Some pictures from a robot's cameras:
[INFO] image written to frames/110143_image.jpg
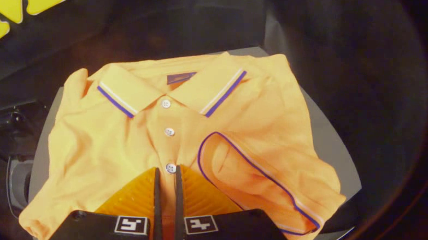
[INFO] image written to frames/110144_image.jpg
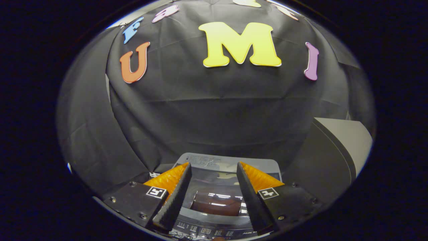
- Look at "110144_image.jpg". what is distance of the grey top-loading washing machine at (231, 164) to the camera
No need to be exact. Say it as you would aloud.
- Three hundred twenty-nine millimetres
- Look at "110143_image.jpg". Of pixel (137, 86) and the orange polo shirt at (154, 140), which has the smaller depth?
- The orange polo shirt at (154, 140)
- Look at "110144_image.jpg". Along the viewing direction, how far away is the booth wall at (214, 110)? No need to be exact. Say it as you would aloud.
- Five hundred sixty-two millimetres
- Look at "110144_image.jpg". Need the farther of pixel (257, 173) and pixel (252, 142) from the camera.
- Pixel (252, 142)
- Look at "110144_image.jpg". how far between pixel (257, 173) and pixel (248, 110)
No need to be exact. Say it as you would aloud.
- Four hundred sixty-three millimetres
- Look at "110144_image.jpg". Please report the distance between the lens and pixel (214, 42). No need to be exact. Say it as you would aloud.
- Three hundred forty-seven millimetres
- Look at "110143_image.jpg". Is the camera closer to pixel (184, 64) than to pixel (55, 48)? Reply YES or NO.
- YES
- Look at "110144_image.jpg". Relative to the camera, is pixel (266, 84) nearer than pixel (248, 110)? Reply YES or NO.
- YES
